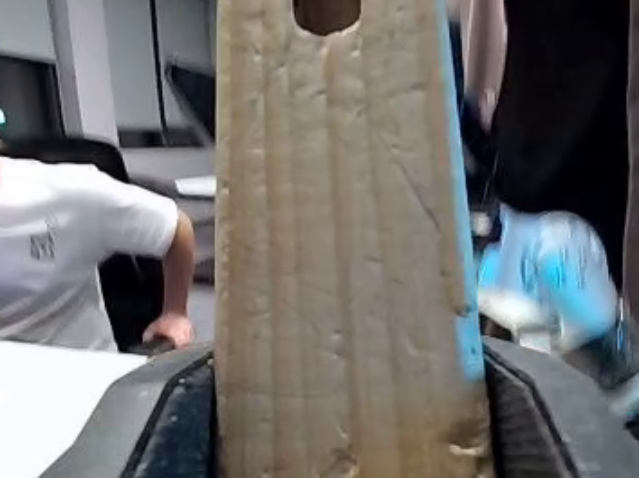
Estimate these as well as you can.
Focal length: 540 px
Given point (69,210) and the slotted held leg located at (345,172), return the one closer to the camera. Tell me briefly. The slotted held leg located at (345,172) is nearer the lens.
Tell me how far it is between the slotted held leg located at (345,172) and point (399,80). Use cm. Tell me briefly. About 1.7 cm, straight-line.
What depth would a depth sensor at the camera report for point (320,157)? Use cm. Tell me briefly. Approximately 8.7 cm.
